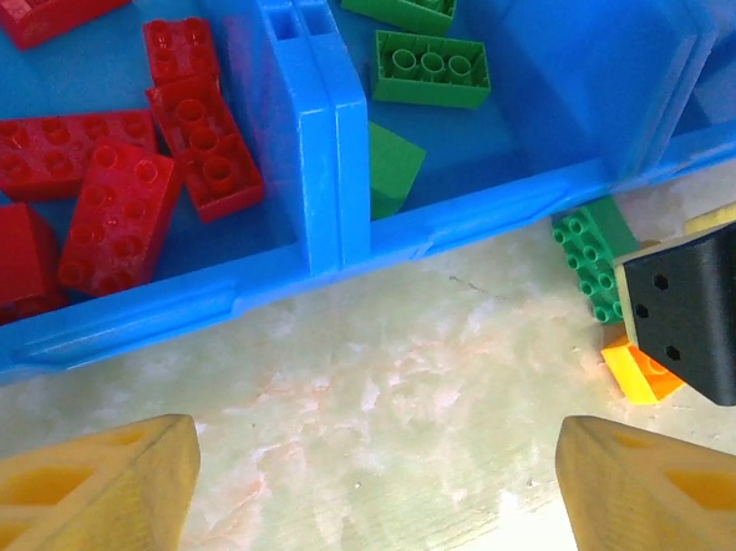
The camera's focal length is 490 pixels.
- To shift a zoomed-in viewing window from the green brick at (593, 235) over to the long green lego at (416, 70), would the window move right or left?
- Left
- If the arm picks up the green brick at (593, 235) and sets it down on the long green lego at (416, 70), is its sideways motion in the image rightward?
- No
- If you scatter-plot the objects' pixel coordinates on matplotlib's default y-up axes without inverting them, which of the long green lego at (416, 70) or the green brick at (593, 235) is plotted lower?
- The long green lego
